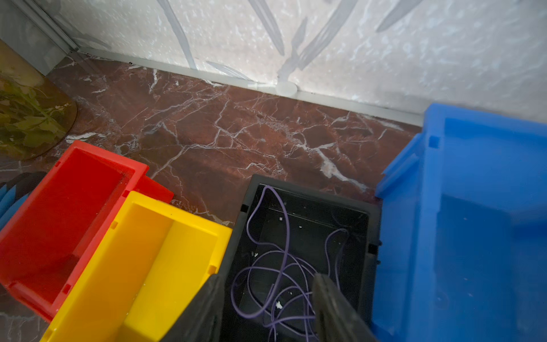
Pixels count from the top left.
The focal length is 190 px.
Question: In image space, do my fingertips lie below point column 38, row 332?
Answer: No.

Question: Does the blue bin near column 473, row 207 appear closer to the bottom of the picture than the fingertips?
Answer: No.

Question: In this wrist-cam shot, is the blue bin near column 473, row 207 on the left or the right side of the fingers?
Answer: For the blue bin near column 473, row 207, it's right.

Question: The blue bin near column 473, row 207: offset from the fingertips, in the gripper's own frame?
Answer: It's 23.9 centimeters to the right, 4.6 centimeters down and 12.3 centimeters forward in the gripper's frame.

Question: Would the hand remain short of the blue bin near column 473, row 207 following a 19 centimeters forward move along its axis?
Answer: No

